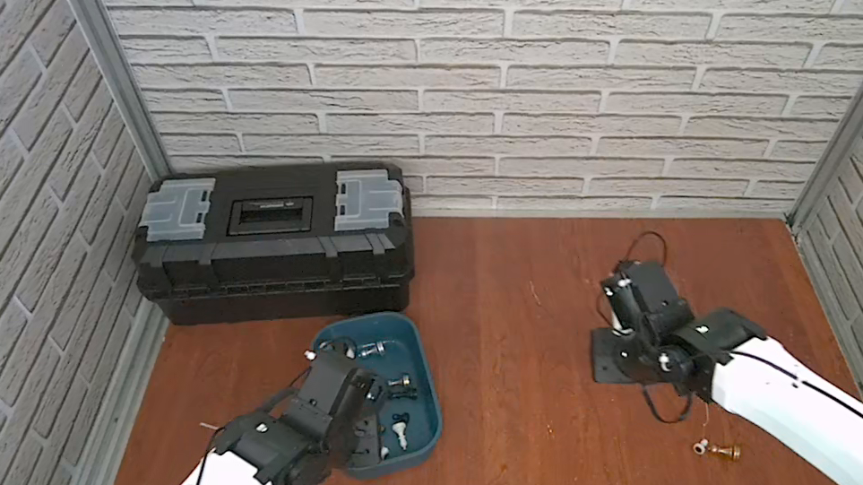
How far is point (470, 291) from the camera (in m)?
1.122
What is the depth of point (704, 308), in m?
1.097
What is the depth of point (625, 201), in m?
1.254
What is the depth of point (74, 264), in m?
0.931
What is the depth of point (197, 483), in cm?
52.3
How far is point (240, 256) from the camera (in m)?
0.952
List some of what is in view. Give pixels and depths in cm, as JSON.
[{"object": "black plastic toolbox", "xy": [263, 241], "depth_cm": 94.8}]
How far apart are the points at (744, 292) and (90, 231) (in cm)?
105.8
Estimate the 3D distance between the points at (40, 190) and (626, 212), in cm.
97.0
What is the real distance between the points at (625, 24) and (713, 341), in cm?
58.5
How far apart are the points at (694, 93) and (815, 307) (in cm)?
42.0
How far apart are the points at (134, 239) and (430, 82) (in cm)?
51.5
